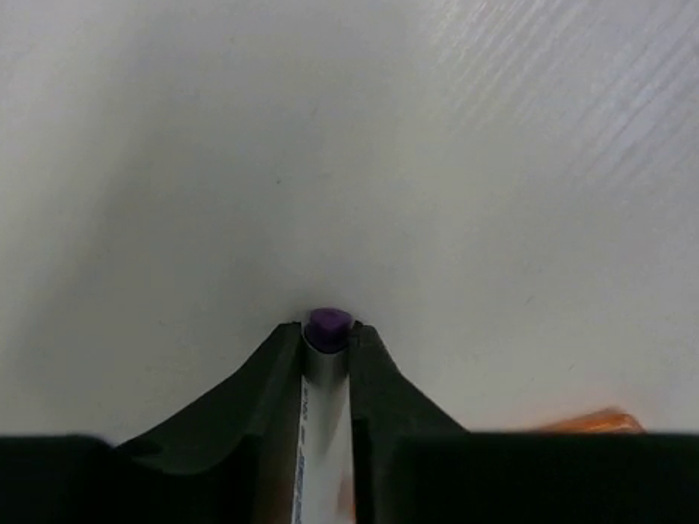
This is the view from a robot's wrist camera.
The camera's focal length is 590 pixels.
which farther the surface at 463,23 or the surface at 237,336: The surface at 237,336.
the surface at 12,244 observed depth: 13.7 cm.
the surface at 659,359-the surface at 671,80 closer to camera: The surface at 671,80.
